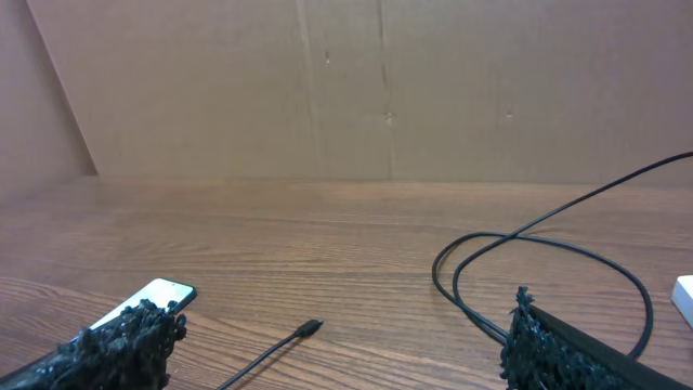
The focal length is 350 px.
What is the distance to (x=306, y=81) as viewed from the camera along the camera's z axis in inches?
25.30

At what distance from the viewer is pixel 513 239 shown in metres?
0.438

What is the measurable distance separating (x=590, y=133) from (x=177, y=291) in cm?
61.5

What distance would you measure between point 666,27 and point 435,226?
1.259 feet

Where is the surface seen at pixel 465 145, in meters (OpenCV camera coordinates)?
(0.205, -0.081, 0.591)

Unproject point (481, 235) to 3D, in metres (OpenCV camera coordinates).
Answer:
(0.180, 0.055, 0.457)

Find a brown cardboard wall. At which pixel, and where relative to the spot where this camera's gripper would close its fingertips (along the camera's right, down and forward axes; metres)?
[379,86], offset (0.062, -0.218, 0.506)

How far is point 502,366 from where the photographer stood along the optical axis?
286mm

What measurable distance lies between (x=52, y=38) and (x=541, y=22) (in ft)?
3.348

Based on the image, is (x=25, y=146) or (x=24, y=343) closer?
(x=24, y=343)

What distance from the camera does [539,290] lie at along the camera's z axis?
35.6 cm

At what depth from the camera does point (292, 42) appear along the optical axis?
2.039 feet

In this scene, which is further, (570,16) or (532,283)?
(570,16)

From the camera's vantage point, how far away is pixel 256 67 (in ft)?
2.185

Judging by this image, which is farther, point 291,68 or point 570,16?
point 291,68

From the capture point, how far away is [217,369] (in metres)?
0.321

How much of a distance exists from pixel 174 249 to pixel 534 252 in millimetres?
498

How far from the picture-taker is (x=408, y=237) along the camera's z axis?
476 millimetres
